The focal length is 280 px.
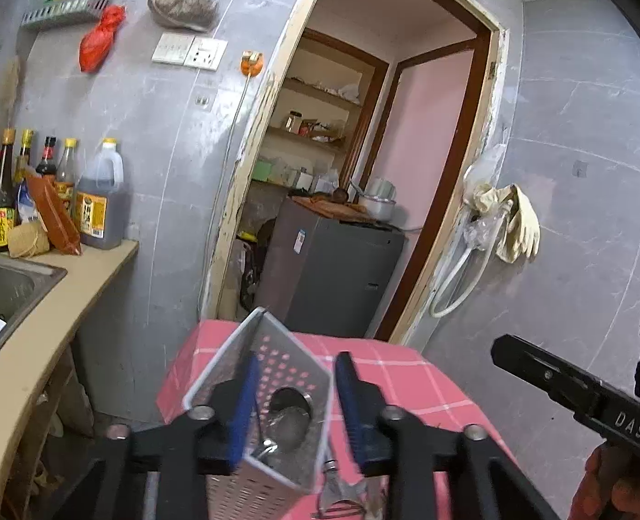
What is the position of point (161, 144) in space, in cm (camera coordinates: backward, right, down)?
(-55.8, -36.7, -28.5)

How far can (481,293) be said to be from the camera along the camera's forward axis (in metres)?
0.871

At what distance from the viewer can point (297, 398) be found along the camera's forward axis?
8.16 inches

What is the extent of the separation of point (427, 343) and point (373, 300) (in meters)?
0.412

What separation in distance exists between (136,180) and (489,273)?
1.091 m

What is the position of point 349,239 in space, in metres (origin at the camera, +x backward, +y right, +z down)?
(-1.219, 0.129, -0.089)

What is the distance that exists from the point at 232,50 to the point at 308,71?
1.507 m

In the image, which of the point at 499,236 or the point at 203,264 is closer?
the point at 203,264

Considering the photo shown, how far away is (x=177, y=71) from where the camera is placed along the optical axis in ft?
1.644

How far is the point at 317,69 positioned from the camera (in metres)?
1.762

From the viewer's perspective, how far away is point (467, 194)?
852 millimetres

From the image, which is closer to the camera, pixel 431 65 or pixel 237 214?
pixel 237 214

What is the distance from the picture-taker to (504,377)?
0.696 m

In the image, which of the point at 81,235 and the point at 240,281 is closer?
the point at 81,235

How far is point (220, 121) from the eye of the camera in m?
0.590

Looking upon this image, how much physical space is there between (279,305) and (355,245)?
1.514 feet

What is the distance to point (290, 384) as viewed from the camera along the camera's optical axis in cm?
21.5

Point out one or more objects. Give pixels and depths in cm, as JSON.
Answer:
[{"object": "caddy", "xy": [227, 495], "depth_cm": 12.3}, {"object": "spoon", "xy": [284, 429], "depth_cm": 19.8}]
